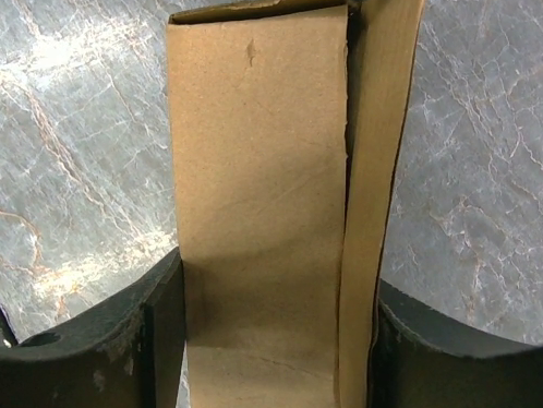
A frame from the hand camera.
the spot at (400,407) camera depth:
3 inches
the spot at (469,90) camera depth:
9 inches
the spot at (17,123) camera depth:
8 inches
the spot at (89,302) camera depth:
9 inches
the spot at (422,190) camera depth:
9 inches
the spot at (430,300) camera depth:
10 inches
